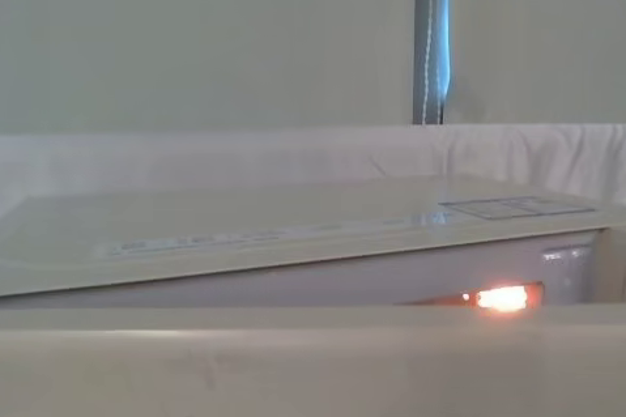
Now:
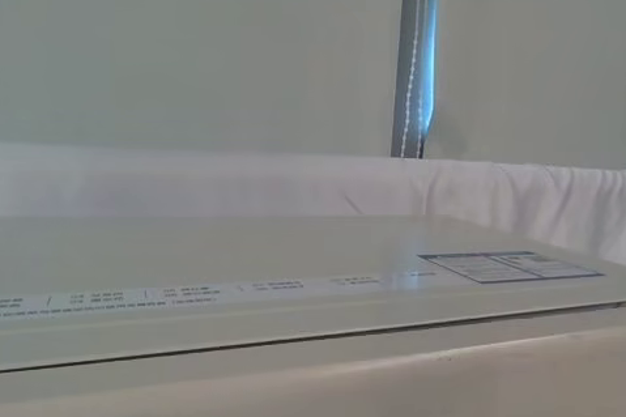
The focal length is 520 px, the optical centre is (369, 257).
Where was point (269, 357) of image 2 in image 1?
[330, 268]
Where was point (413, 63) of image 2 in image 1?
[429, 34]
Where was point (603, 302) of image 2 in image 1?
[588, 228]
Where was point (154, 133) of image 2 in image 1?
[196, 118]
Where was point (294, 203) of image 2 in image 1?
[328, 171]
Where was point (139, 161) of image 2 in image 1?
[193, 142]
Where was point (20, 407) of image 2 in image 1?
[176, 296]
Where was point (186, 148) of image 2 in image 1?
[225, 129]
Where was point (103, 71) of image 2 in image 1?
[148, 64]
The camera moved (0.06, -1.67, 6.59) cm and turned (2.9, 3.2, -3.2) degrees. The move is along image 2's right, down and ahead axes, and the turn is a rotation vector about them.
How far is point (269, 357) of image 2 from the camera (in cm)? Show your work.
Match in image 1: (330, 268)
Lens distortion: small
With the camera's turn undone = (330, 268) rotated by (-2.9, -3.2, 3.2) degrees = (299, 291)
Parallax in y = 291 − 357 = -66 px
Pixels from centre = 291 − 257 = 34 px
Depth = (focal length × move down − pixels from centre × move ahead) ÷ parallax = (520 × (-1.67) − 34 × 6.59) ÷ (-66) = (-868.4 − 224.06) ÷ (-66) = -1092.46 ÷ (-66) = 16.6 cm
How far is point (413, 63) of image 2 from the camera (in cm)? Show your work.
Match in image 1: (429, 34)
Lens distortion: small
With the camera's turn undone = (429, 34) rotated by (-2.9, -3.2, 3.2) degrees = (410, 68)
Parallax in y = 68 − 63 = 5 px, too small to triangulate
Estimated depth ≈ 79.6 cm
